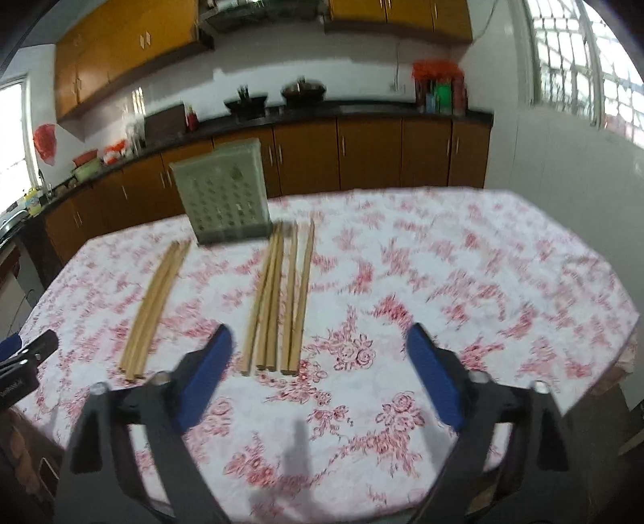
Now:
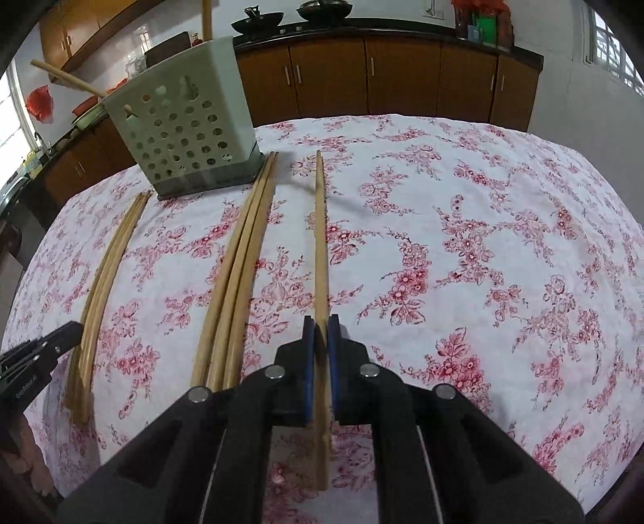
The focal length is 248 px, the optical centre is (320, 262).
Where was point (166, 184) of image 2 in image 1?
[207, 234]
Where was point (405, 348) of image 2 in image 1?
[362, 304]
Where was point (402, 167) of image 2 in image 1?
[359, 226]
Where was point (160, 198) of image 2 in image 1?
[198, 244]
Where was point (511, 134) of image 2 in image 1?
[444, 193]
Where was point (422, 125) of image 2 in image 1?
[375, 197]
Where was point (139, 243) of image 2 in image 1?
[189, 269]
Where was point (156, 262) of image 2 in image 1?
[209, 278]
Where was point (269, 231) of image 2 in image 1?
[284, 264]
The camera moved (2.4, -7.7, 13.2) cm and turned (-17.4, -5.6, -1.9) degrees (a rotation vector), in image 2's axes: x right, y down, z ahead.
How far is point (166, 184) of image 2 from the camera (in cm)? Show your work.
In image 1: (207, 234)
Lens distortion: too large to triangulate
Estimated depth: about 22.4 cm
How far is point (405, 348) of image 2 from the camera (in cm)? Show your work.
In image 1: (362, 304)
Lens distortion: too large to triangulate
Estimated depth: about 12.0 cm
